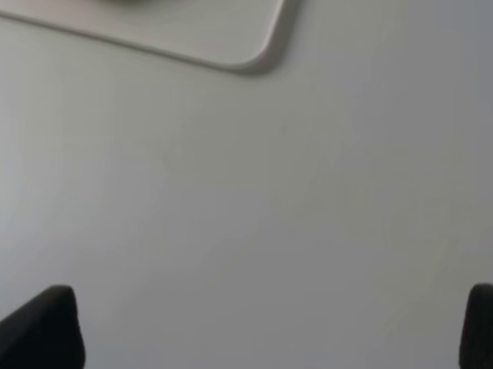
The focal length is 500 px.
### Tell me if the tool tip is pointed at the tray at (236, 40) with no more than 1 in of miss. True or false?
true

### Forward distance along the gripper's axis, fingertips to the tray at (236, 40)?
Around 377 mm to go.

